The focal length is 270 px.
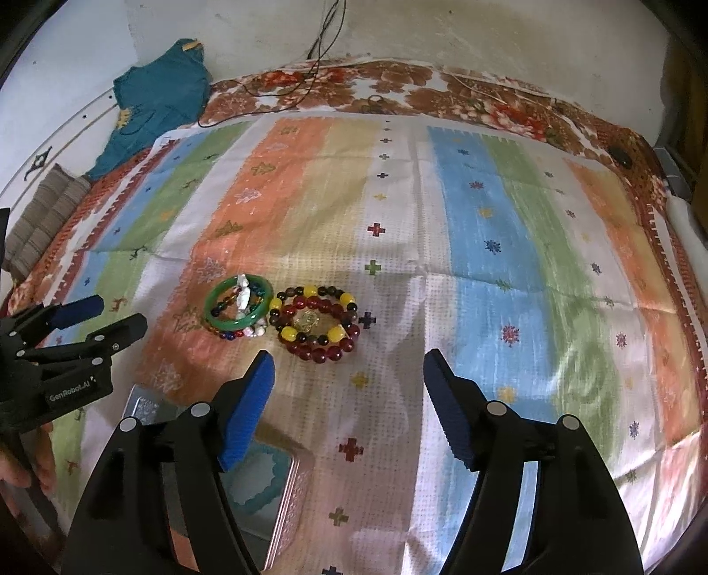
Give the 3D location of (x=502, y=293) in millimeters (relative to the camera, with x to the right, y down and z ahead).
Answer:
(154, 4, 250)

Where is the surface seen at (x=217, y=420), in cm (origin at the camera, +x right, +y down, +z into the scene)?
(-4.3, 4.2, 7.1)

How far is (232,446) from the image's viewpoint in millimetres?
68

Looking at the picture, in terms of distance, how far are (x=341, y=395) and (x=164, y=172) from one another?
552 millimetres

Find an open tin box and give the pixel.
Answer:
[266, 482]

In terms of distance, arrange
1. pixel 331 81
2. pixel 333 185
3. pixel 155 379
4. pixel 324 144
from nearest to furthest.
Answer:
pixel 155 379, pixel 333 185, pixel 324 144, pixel 331 81

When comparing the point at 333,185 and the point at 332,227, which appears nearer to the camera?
the point at 332,227

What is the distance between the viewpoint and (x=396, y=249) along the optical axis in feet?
0.928

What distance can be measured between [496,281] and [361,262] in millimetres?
144

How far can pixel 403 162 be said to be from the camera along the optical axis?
380mm

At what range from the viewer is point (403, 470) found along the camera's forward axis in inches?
6.47

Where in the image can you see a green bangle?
[239, 306]

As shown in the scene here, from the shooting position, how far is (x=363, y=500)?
0.156m

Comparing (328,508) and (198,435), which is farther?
(328,508)

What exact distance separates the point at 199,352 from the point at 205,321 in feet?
0.113

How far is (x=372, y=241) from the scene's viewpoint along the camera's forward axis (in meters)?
0.291

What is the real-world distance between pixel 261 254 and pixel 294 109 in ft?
1.510

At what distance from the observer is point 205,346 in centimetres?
23.6

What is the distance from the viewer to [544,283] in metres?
0.257
